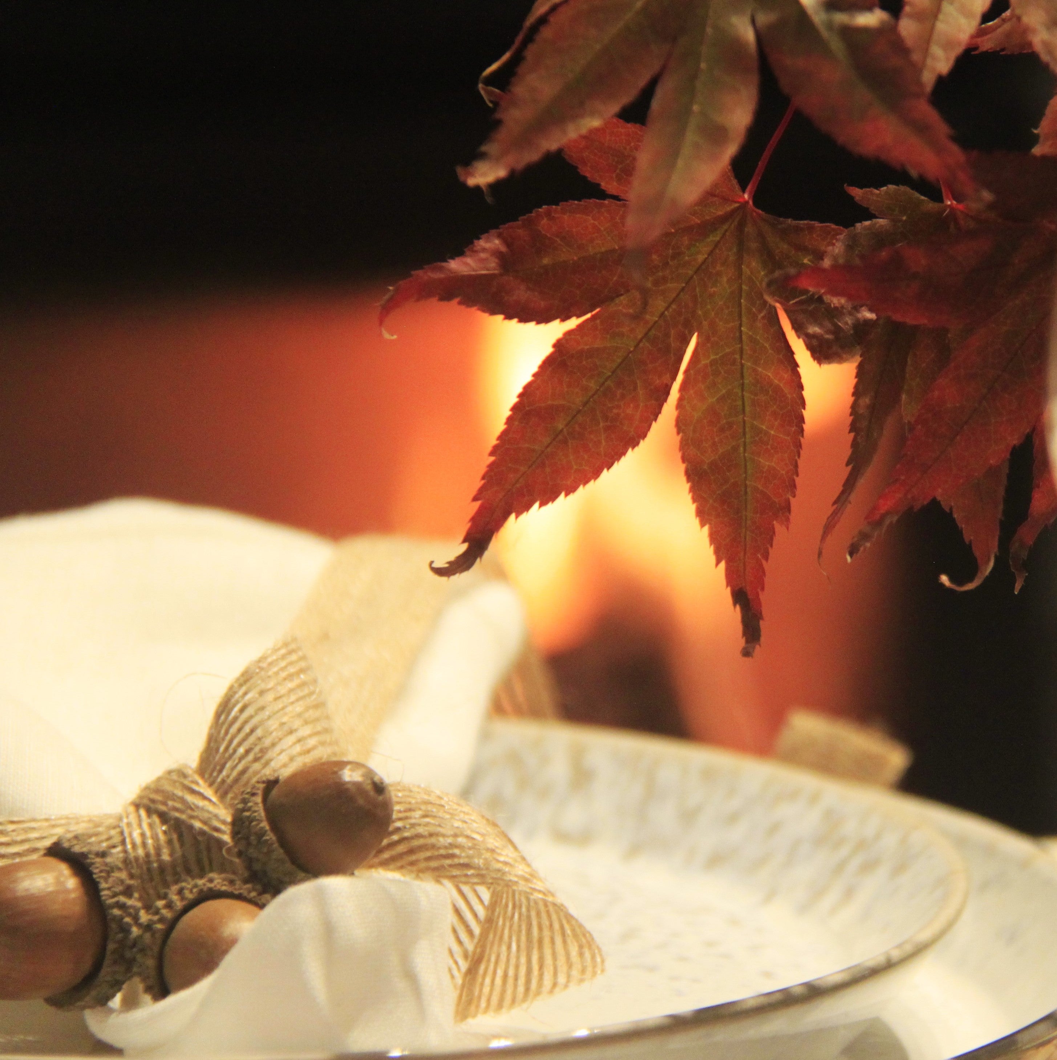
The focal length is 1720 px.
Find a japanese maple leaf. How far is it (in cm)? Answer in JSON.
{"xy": [645, 356], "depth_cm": 22.6}
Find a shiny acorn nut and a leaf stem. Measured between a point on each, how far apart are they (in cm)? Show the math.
Shiny acorn nut: at (329, 816), depth ≈ 22.1 cm
Leaf stem: at (768, 154), depth ≈ 22.3 cm
Gap in the image plane ≈ 10.3 cm
Depth gap = 22.3 − 22.1 = 0.2 cm
Distance = √(gap in the image plane² + depth gap²) = √(10.3² + 0.2²) = 10.3 cm
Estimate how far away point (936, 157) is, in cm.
18.9
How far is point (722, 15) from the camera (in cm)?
19.8
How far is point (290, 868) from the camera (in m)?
0.224
